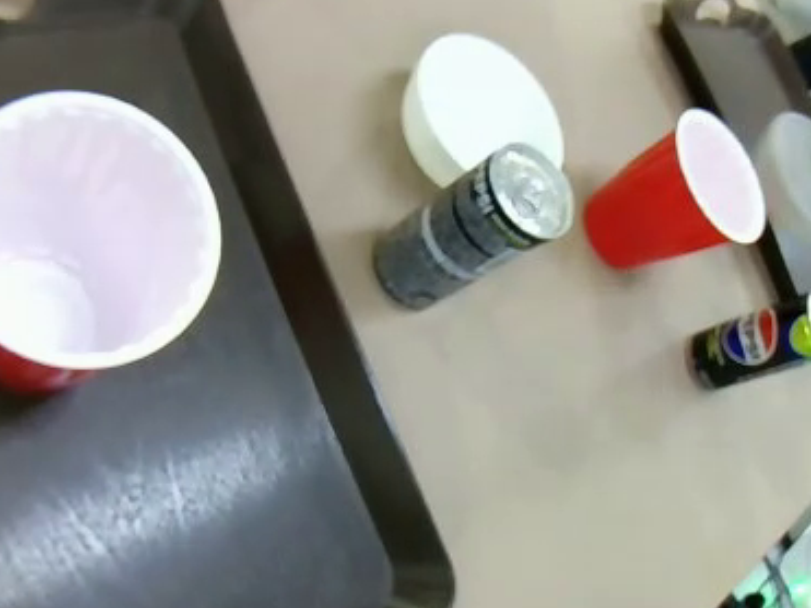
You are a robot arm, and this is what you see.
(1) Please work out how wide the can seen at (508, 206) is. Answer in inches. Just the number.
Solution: 1.8
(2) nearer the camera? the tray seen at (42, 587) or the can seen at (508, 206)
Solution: tray
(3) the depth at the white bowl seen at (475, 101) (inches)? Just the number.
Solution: 18.1
